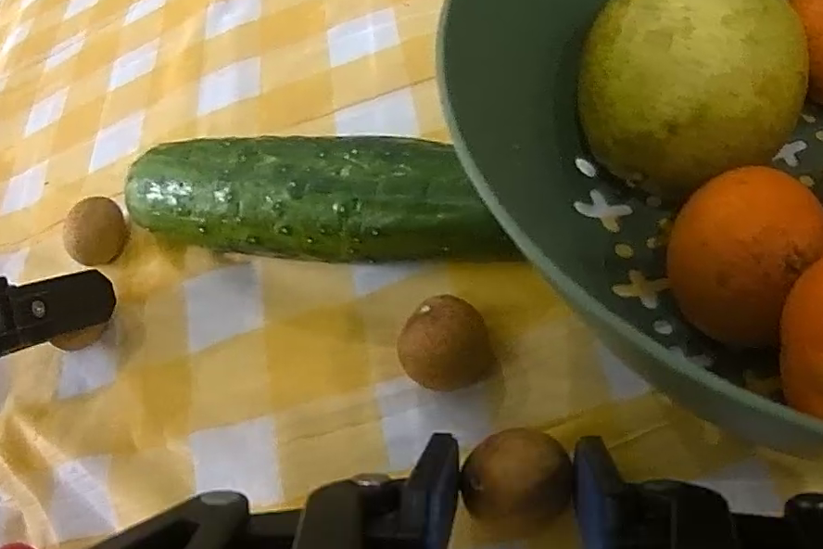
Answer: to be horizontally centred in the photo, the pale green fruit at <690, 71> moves left.
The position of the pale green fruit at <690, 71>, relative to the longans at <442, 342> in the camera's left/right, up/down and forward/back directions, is 60 millimetres to the right, 65 millimetres up and 17 millimetres back.
